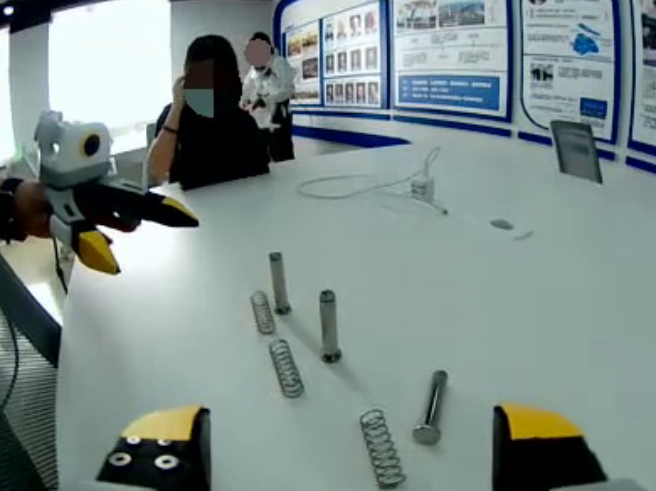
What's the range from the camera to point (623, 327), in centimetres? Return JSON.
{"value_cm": 25.2}
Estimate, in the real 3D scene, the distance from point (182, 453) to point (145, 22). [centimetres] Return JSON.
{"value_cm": 486.3}
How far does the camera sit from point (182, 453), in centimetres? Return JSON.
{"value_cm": 10.6}
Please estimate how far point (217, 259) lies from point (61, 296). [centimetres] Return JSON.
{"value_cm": 205.0}
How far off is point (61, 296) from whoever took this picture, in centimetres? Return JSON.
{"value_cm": 175.1}
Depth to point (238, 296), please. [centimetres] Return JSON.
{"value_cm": 35.4}
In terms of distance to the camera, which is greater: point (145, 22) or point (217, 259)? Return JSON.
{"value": "point (145, 22)"}
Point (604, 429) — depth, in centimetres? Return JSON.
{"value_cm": 16.1}
